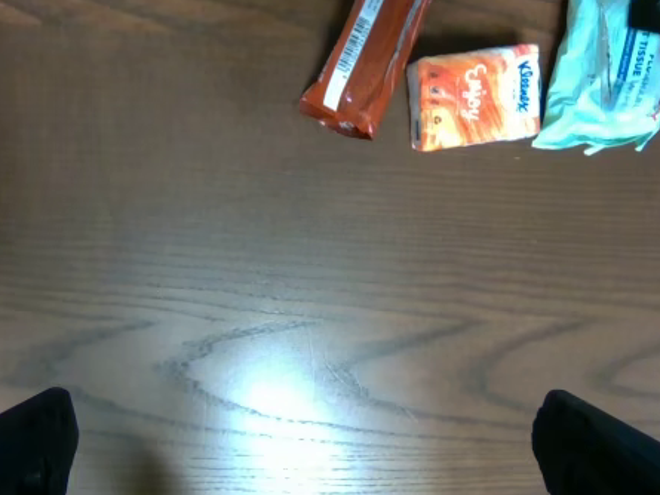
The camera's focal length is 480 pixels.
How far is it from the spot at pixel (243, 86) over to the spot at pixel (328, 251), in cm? Approx. 12 centimetres.
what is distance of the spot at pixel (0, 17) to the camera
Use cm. Approx. 27 centimetres.
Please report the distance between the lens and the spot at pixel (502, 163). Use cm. Approx. 32 centimetres.
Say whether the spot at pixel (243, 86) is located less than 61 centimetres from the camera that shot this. Yes.
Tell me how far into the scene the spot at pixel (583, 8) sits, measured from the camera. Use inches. Approx. 11 inches.
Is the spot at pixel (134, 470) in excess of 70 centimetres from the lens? No.
